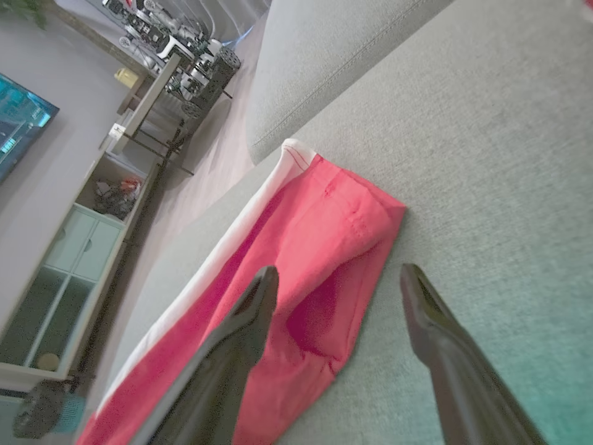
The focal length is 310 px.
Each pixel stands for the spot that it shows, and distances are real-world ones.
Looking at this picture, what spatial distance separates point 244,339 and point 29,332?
2.319 meters

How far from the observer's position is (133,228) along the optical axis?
250.8 centimetres

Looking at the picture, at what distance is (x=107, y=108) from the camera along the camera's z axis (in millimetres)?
2899

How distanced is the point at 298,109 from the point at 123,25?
2.782 meters

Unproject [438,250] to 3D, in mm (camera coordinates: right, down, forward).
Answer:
(68, 13, 138)

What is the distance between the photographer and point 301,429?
152mm

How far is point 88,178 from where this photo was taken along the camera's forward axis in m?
2.338

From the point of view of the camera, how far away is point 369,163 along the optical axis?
0.685ft

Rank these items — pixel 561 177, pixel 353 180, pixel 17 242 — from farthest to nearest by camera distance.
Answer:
pixel 17 242 → pixel 353 180 → pixel 561 177

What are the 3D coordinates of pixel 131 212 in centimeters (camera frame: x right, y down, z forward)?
(-120.1, -6.4, 238.9)

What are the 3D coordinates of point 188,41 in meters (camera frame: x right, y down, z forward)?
(-0.876, -1.474, 2.700)

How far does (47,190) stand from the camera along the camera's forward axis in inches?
90.74

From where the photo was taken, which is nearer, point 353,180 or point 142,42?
point 353,180

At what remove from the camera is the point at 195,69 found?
277.3 cm

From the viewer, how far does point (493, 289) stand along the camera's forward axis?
112 mm

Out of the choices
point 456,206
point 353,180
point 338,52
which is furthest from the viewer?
point 338,52

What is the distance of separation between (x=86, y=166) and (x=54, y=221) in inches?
20.66

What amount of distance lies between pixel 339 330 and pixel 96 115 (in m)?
3.286

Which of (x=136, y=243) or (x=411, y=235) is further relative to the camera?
(x=136, y=243)

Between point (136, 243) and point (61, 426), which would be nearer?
point (61, 426)

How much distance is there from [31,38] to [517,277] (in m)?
3.740

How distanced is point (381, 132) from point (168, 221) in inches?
83.46

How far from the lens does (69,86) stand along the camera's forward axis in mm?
2751
